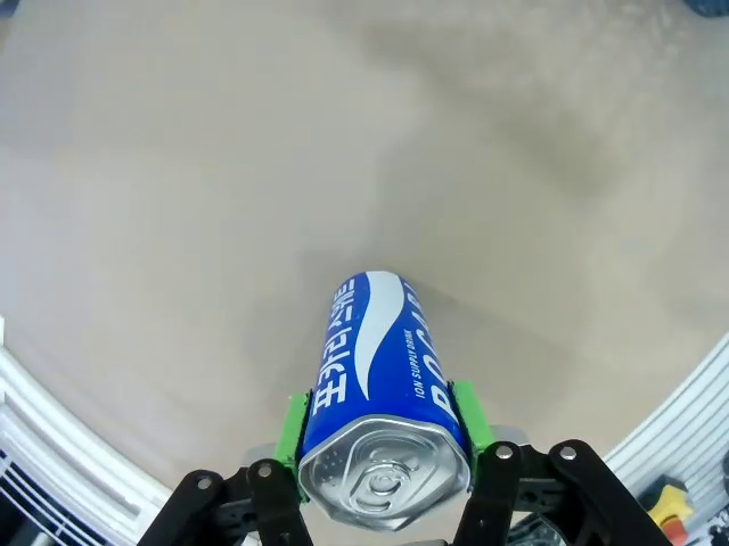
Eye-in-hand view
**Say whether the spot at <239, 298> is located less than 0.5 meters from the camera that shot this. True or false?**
True.

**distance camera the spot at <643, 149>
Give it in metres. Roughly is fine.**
0.18 meters.

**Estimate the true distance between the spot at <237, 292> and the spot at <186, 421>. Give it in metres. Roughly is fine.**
0.14 meters.

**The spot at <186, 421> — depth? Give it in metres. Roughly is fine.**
0.30 meters.

